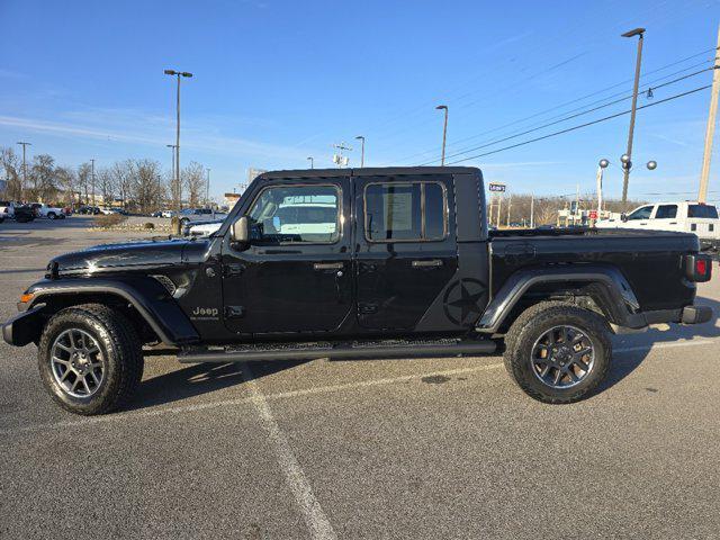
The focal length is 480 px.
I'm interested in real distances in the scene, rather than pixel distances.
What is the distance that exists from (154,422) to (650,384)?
4381mm

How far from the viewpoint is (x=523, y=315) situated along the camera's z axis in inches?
161

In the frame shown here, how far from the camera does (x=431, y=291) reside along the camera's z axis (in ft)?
13.1

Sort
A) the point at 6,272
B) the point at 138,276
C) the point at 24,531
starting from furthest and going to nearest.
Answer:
1. the point at 6,272
2. the point at 138,276
3. the point at 24,531

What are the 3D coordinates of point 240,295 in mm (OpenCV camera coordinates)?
(-984, 208, 3908)

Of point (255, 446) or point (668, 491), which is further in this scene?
point (255, 446)

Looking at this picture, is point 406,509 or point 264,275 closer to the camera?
point 406,509

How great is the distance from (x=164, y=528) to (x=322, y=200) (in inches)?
103

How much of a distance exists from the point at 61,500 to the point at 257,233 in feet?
7.29

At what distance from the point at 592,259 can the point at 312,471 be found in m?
2.87

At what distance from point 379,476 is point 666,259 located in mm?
3175

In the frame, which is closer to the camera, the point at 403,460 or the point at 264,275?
the point at 403,460

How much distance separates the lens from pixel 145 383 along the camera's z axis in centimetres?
452

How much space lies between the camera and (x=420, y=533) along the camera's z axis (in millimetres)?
2410

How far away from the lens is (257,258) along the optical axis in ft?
12.8

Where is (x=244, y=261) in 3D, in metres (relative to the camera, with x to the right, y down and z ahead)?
(-0.94, -0.07, 3.88)

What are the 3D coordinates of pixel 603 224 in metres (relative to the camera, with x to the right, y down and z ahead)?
(10.22, -1.91, 19.95)

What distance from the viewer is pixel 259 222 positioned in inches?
158

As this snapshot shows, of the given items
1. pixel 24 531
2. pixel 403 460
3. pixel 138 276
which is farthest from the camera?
pixel 138 276

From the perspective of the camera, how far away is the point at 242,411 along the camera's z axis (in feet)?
12.7

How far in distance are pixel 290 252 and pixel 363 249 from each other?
604mm

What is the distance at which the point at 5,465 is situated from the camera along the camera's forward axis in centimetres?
302

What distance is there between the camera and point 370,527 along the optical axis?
2.46m
